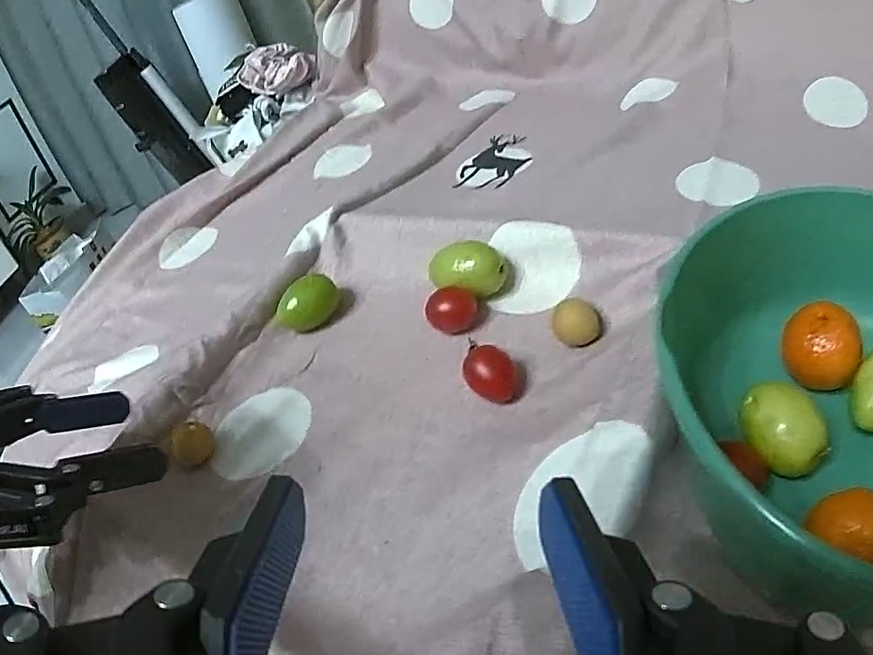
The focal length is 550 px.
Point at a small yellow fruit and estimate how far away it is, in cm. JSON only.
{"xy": [573, 319], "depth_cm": 28.5}
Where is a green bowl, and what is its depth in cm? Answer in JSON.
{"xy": [830, 246], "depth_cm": 22.0}
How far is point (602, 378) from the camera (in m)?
0.25
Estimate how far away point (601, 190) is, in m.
0.40
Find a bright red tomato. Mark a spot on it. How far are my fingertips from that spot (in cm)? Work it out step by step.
Where the fingertips would meet: at (431, 502), depth ≈ 12.9 cm
Bright red tomato: at (489, 370), depth ≈ 27.2 cm
Ahead = object depth - fingertip depth = 27.2 - 12.9 = 14.3 cm
Right of the fingertips ≈ 3.0 cm
Down from the fingertips ≈ -2.7 cm
Distance = √(ahead² + right² + down²) = √(14.3² + 3.0² + (-2.7)²) = 14.9 cm
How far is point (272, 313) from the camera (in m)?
0.38
